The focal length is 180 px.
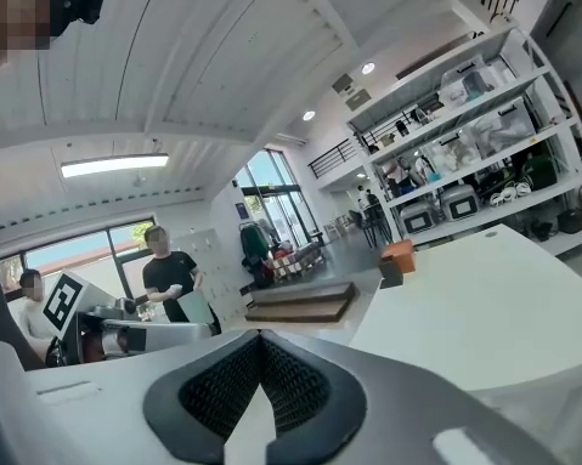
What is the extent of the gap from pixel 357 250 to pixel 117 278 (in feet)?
15.096

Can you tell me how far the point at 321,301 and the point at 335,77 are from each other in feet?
9.513

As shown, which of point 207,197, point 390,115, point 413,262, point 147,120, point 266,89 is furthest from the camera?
point 207,197

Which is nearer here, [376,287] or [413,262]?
[413,262]

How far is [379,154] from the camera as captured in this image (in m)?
1.454

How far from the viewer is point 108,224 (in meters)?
2.303

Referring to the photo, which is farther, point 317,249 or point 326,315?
point 317,249

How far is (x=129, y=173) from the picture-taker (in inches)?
79.23

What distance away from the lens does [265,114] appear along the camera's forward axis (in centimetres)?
247.2

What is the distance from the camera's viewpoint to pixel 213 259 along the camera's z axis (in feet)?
10.419

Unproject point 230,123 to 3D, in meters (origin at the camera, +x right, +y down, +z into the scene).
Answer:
(-0.818, -1.570, 2.300)

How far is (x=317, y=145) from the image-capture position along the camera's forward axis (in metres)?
7.848

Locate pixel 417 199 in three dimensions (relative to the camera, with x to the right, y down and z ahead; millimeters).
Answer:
(1189, -307, 1587)

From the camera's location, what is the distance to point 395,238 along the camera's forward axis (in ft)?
5.013

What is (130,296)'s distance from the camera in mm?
2384

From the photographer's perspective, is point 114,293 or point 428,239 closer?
point 428,239

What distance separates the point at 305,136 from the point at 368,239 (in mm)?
6272

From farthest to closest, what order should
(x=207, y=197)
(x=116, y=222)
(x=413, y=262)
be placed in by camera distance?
(x=207, y=197) > (x=116, y=222) > (x=413, y=262)

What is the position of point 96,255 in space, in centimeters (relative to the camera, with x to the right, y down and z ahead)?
(-334.6, 38.5, 212.7)

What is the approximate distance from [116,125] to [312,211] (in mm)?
6819

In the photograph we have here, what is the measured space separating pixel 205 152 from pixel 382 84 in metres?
6.471

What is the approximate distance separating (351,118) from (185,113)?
180.1cm

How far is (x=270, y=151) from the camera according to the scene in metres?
7.235
